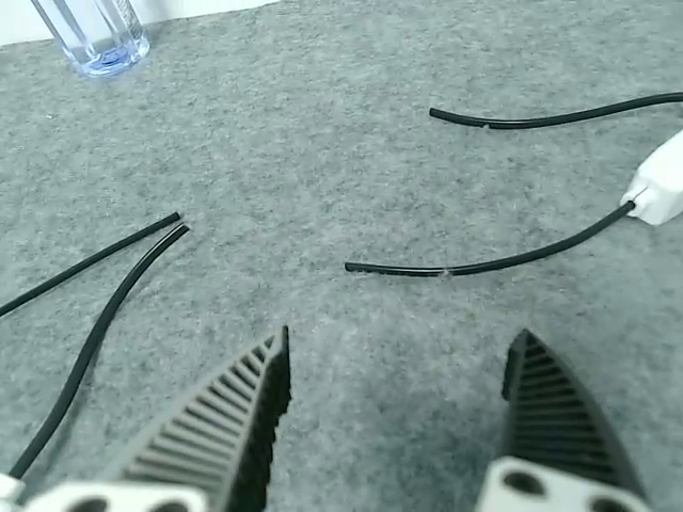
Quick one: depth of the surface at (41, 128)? 13.5 inches
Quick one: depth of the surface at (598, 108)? 10.3 inches
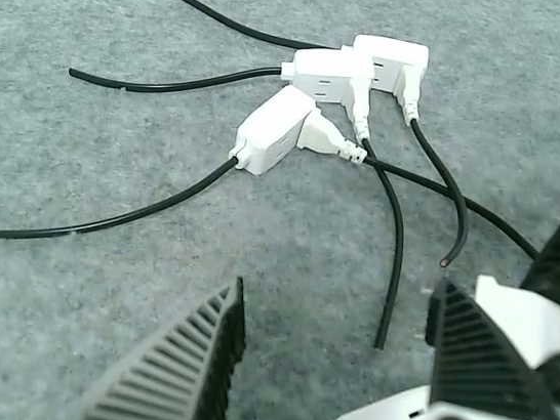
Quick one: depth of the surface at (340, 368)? 7.8 inches
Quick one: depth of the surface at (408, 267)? 9.2 inches
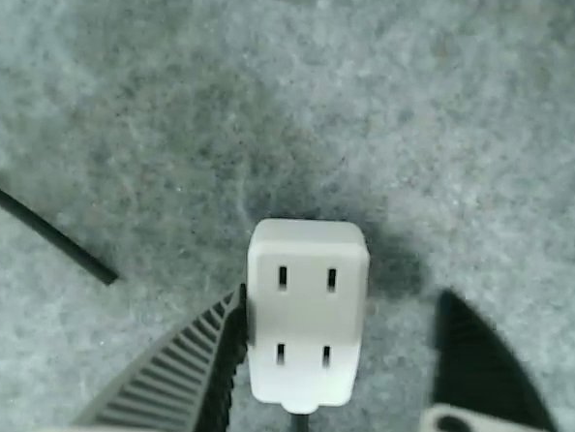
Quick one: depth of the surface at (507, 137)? 4.4 inches
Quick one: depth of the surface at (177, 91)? 4.6 inches
